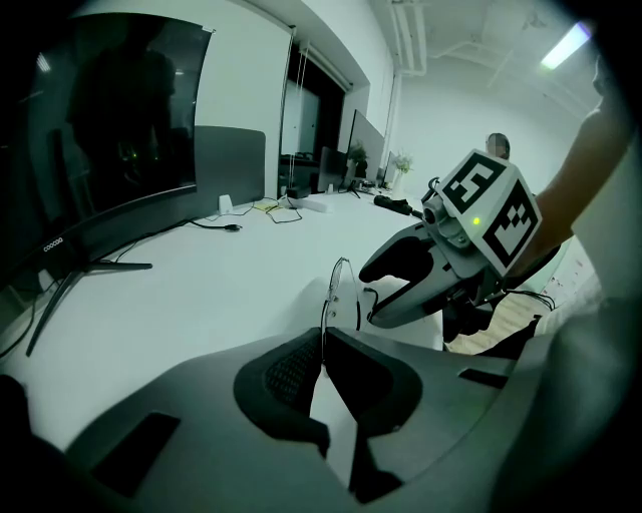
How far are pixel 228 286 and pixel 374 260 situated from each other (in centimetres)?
21.9

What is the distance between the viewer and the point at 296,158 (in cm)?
108.1

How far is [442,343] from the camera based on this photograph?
157 millimetres

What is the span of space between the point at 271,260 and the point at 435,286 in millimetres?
250

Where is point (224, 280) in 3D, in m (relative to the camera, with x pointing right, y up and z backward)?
(-0.153, -0.039, -0.211)

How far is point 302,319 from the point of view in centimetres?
18.1

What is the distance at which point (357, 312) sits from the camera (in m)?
0.198

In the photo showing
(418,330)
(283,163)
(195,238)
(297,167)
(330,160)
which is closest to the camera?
(418,330)

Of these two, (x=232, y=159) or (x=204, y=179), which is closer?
(x=204, y=179)

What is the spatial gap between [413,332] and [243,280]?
0.854ft

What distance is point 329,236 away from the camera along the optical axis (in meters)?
0.377

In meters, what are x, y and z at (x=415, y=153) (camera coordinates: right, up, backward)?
(1.553, 1.685, -1.993)

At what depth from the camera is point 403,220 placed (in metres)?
0.622

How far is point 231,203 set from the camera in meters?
0.433

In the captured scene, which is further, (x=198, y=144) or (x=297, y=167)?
(x=297, y=167)

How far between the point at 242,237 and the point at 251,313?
8.12 inches

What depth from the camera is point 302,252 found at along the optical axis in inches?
11.90
